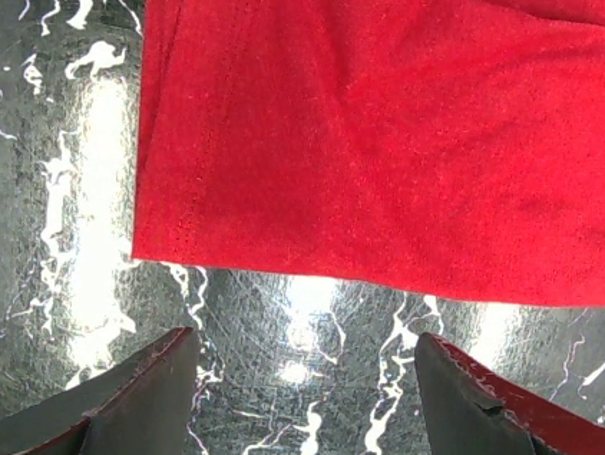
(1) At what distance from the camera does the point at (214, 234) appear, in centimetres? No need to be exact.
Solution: 23 cm
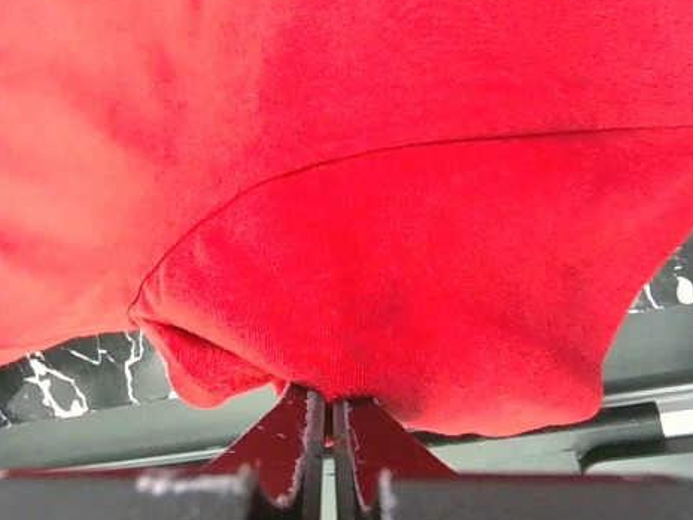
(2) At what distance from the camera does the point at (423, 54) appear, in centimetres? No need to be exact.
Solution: 17 cm
